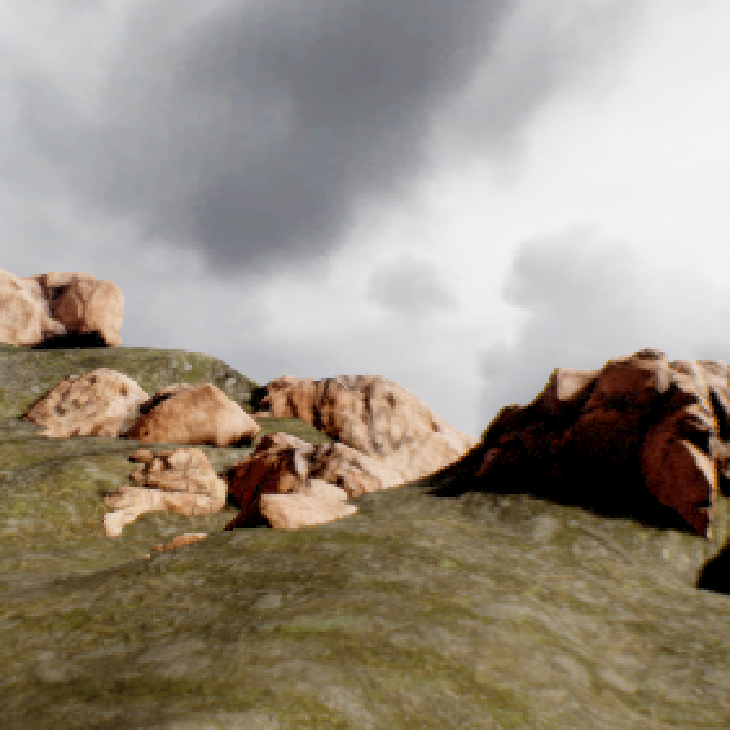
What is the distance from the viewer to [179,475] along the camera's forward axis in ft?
151

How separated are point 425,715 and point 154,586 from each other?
32.6ft

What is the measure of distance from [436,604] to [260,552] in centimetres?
630

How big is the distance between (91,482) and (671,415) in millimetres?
29598

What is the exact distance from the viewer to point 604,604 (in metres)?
19.3

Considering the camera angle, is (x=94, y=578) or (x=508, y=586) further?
(x=94, y=578)

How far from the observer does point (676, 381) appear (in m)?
27.6

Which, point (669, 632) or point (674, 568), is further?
point (674, 568)

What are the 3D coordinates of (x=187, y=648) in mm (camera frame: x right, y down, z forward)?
(-3260, 5162, 14621)

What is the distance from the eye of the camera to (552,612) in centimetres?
1779

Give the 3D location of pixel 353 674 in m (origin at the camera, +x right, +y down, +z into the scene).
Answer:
(-0.28, 4.73, 12.79)

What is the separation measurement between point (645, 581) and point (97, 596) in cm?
1328

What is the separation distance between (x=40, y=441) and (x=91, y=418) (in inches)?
284

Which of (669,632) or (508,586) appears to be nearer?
(669,632)

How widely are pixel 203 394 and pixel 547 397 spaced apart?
33.4 m

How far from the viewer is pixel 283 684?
1185 centimetres

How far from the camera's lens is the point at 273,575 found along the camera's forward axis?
19683 millimetres

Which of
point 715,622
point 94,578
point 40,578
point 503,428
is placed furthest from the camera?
point 503,428

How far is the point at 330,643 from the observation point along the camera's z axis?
14165mm

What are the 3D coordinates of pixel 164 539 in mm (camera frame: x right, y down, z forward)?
(-9802, 8547, 38787)

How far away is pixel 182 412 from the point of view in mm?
58703

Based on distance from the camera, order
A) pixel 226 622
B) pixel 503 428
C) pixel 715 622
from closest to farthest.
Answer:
1. pixel 226 622
2. pixel 715 622
3. pixel 503 428

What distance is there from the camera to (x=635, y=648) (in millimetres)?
17035
